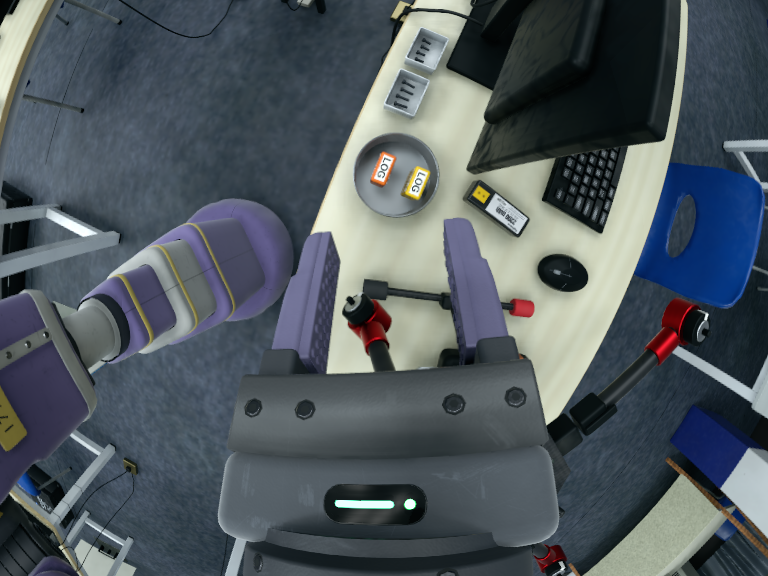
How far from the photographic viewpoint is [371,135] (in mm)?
438

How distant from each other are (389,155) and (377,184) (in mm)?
45

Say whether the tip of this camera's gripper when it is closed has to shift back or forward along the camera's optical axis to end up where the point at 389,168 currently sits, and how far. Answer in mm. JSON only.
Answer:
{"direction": "forward", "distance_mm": 262}

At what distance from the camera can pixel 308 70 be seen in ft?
3.42

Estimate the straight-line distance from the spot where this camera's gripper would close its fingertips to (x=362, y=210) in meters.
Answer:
0.35

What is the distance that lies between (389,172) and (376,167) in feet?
0.06

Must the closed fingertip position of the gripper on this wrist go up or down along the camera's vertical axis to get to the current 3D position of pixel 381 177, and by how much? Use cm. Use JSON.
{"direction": "up", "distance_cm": 11.6}

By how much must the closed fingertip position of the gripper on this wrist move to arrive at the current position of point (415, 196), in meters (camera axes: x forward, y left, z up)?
(0.272, -0.037, 0.095)

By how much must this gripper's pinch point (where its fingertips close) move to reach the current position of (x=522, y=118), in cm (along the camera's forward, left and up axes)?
(13.1, -12.4, 13.6)

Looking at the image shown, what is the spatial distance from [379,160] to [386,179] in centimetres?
2.5

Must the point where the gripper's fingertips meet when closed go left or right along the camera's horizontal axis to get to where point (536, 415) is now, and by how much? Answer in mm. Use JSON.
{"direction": "right", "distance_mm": 29}

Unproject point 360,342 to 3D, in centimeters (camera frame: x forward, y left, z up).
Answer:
(51.4, 3.7, -8.5)

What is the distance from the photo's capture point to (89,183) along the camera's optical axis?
1066mm

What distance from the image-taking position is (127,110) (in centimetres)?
100.5

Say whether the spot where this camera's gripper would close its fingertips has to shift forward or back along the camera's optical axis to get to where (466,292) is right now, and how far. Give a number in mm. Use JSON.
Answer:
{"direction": "back", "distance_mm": 33}

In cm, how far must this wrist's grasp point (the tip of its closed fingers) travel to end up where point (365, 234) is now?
35.0

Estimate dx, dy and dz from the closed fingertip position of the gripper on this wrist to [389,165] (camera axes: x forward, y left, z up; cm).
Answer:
(26.1, -0.5, 13.1)

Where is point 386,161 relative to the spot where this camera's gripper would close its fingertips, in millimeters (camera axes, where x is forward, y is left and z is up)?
(259, -1, 136)

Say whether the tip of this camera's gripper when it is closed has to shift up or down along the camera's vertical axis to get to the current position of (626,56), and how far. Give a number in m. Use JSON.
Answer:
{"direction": "up", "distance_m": 0.115}

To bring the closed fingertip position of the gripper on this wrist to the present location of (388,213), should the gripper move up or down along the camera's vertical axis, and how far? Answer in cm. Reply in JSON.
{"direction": "up", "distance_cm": 8.7}
